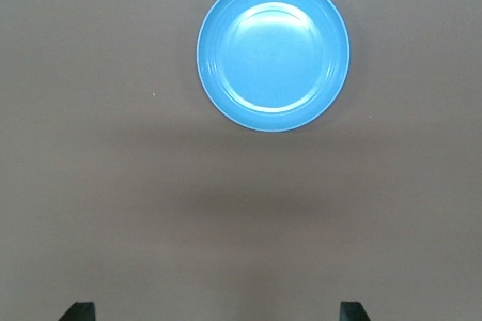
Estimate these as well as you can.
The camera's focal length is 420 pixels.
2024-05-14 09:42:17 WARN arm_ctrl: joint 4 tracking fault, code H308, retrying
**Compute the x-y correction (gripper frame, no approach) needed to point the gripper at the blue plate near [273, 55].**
0.047 m right, 0.160 m up.

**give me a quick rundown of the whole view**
A shiny blue plate sits near the top of a plain grey-brown surface, with its top edge slightly cut off by the frame. Two dark gripper tips show at the bottom edge, and the rest of the surface is bare apart from a few tiny specks and soft shadows.

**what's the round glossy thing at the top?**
It's a plate.

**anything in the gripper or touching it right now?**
No, the two dark fingertips at the bottom edge are apart with nothing between them.

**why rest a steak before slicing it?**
Resting lets the meat hold on to more of its juices, so less runs out when you cut it.

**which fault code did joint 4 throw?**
Joint 4 threw fault code H308.

